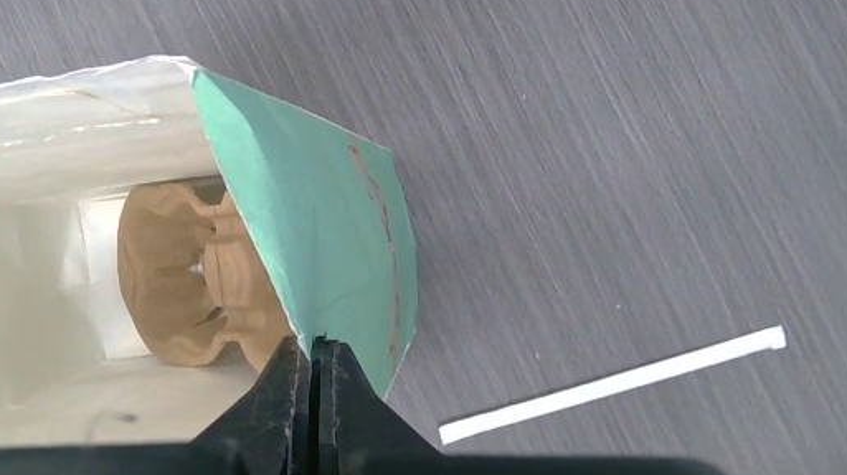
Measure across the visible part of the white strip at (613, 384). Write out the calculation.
Physical size ≈ 24.1 cm
Edges: (440, 434), (784, 336)
Size in pixels = sqrt((784 - 440)^2 + (434 - 336)^2) = 358 px
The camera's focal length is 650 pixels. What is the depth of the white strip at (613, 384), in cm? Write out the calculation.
Depth = focal length * physical size / size in pixels = 650 * 24.1 / 358 = 43.8 cm
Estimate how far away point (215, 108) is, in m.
0.13
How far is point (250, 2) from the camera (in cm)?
43.9
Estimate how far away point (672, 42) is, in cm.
43.7
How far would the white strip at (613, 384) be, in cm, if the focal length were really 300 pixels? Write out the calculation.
Depth = focal length * physical size / size in pixels = 300 * 24.1 / 358 = 20.2 cm
